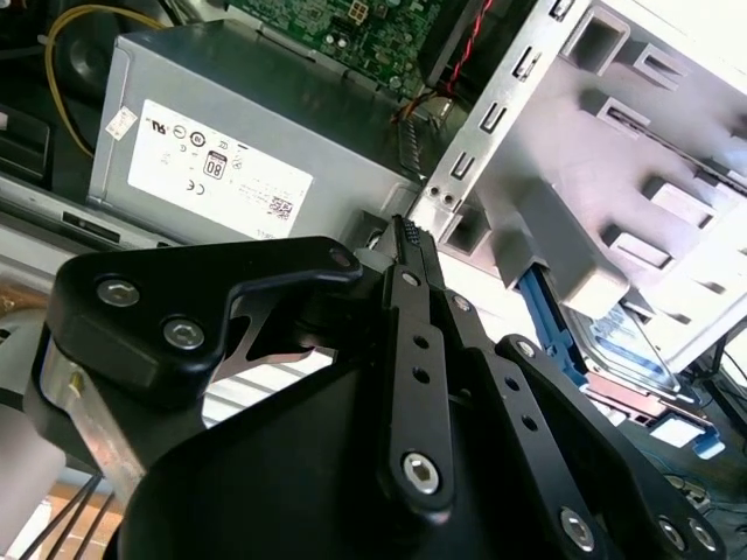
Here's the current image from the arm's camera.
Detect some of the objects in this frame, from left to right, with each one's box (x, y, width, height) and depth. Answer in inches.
1. yellow cable: [44, 5, 122, 153]; 10.6 in
2. silver power supply unit: [89, 20, 334, 223]; 7.9 in
3. green circuit board: [229, 0, 217, 98]; 11.9 in
4. blue drive bracket: [517, 265, 208, 195]; 11.8 in
5. hard drive: [561, 304, 119, 95]; 12.2 in

